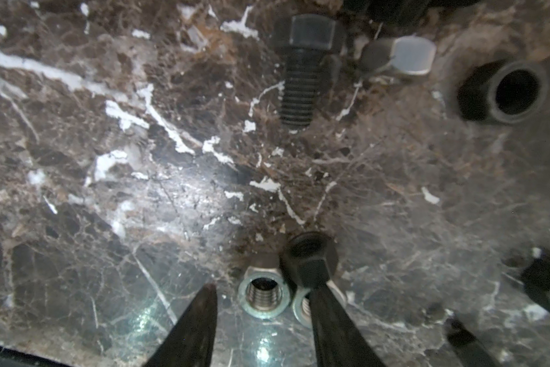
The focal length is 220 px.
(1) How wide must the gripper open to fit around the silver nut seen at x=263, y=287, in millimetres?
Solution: My estimate is 23 mm.
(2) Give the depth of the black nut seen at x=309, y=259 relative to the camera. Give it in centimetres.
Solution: I'd say 8.7 cm.
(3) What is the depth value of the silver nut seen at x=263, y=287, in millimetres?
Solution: Its depth is about 109 mm.
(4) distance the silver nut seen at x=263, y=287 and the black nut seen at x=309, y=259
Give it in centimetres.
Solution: Somewhere around 3.5 cm.
